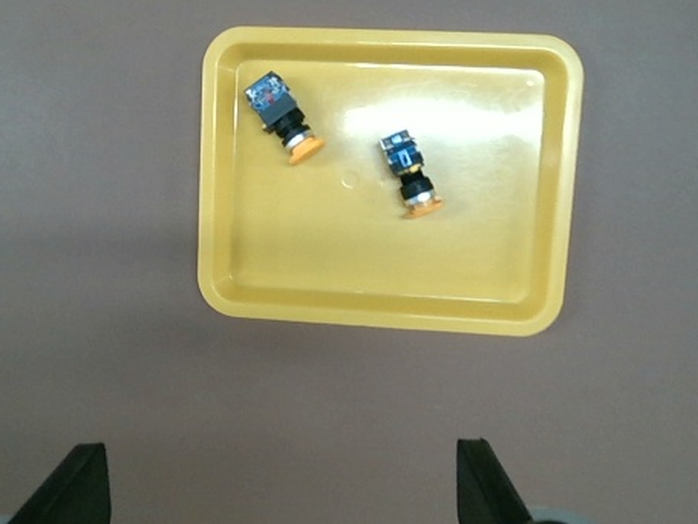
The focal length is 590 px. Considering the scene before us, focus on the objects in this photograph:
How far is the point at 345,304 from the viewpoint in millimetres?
558

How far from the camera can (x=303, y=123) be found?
21.55 inches

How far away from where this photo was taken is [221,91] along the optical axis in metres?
0.530

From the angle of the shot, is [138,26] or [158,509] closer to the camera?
[138,26]

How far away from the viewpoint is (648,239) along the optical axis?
54.7cm

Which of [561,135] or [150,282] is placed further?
[150,282]

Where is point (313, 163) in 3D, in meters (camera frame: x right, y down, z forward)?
(-0.034, -0.093, 0.554)

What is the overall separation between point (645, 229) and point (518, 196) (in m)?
0.117

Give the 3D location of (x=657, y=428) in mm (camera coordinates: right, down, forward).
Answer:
(289, 155, 573)

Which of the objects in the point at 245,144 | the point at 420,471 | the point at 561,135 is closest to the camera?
the point at 561,135

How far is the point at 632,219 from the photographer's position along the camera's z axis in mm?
545

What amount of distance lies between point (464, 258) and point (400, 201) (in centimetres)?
8.0

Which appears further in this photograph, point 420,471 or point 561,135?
point 420,471

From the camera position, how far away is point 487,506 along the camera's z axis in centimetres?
12.2

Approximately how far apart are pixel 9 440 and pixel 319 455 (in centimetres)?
32.8

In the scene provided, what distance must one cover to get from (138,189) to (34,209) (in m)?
0.111

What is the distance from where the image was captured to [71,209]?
1.883 feet

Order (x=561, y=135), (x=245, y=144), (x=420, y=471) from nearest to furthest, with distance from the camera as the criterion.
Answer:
(x=561, y=135) → (x=245, y=144) → (x=420, y=471)

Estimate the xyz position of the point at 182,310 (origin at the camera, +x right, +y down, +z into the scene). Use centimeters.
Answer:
(-16.5, 4.8, 58.3)

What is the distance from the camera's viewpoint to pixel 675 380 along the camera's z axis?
56.5 cm

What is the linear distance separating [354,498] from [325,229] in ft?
0.889

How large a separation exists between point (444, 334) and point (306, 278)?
0.464ft

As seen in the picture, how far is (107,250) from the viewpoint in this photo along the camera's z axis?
1.897 ft
